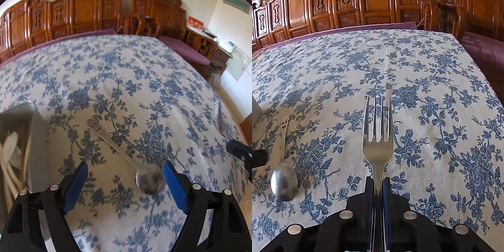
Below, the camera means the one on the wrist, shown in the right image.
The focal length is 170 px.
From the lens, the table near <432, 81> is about 317 mm away.
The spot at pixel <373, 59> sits 399 mm from the camera.
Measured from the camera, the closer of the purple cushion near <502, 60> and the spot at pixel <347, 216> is the spot at pixel <347, 216>.
